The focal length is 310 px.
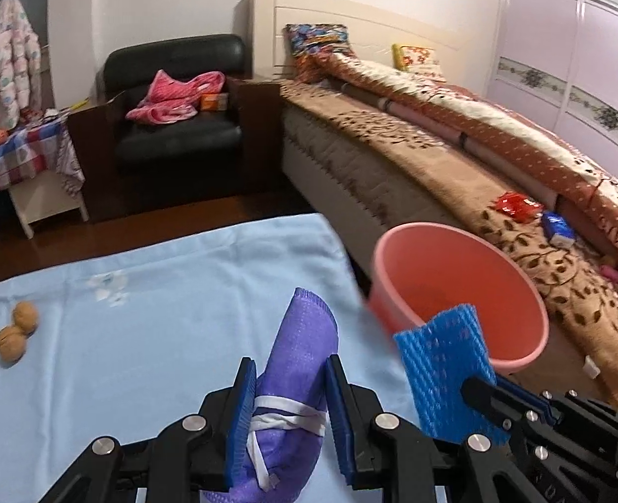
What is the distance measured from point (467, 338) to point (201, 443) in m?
0.150

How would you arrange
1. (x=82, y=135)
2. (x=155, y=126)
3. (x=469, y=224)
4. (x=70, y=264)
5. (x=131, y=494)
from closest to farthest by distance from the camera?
(x=131, y=494) < (x=70, y=264) < (x=469, y=224) < (x=82, y=135) < (x=155, y=126)

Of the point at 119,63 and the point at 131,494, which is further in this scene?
the point at 119,63

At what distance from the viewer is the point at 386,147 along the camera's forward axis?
74.0cm

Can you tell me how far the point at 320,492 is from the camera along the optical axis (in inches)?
6.42

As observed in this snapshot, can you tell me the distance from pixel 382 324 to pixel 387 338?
0.65 inches

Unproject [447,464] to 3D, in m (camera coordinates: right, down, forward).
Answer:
(0.039, 0.055, 0.061)

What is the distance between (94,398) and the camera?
190mm

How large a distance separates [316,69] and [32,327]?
5.379 feet

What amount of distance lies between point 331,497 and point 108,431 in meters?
0.179

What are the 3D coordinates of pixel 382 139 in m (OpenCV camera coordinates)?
(0.200, -0.305, 0.776)

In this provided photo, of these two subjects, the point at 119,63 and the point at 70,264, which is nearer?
the point at 70,264

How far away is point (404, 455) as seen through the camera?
61 millimetres

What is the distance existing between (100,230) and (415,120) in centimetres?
136.7

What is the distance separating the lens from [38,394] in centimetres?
17.5

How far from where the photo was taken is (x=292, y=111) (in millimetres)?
1206

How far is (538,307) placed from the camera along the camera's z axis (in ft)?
0.947

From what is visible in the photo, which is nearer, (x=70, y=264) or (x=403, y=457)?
(x=403, y=457)

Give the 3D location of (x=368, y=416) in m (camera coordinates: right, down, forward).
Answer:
(0.018, 0.049, 0.080)

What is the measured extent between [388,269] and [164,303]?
0.857ft

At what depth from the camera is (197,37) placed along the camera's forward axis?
4.492 ft

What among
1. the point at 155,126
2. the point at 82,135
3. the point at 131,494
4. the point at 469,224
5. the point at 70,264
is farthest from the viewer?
the point at 155,126

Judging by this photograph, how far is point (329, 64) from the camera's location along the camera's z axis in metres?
1.320
